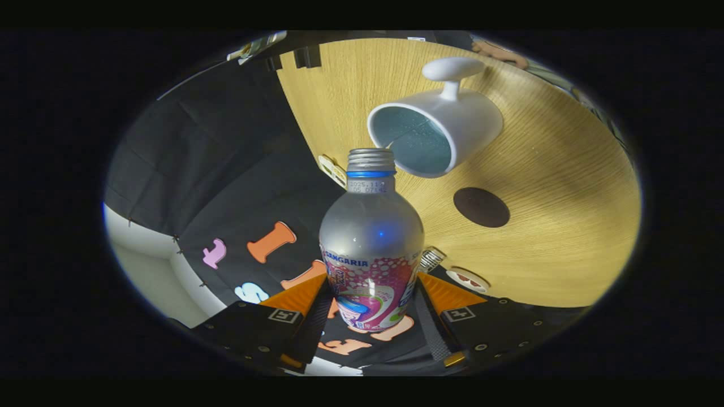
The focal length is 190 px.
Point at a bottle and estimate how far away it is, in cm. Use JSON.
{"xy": [370, 230], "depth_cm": 9.0}
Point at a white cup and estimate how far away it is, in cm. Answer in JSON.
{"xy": [456, 117], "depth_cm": 7.8}
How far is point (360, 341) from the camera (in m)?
0.602
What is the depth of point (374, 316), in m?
0.108
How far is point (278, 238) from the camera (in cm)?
60.1
